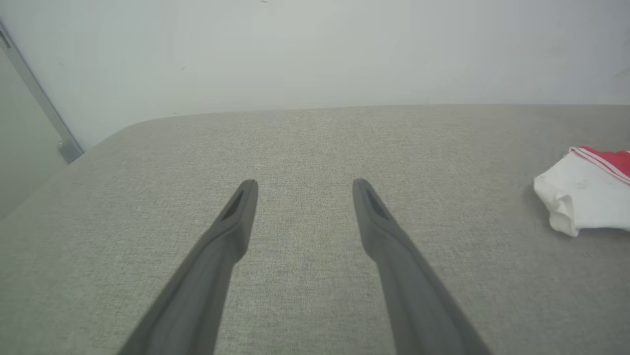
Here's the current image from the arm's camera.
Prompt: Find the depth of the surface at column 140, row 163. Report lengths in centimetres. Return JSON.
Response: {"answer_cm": 30.6}

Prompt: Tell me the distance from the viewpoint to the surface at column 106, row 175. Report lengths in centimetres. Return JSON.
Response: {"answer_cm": 29.2}

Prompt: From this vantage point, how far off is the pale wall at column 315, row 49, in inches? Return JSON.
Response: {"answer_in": 20.6}

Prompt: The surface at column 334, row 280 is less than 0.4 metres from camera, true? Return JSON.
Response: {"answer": true}

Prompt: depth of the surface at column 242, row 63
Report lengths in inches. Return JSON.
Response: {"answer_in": 21.4}

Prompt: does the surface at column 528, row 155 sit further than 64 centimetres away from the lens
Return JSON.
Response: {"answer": false}

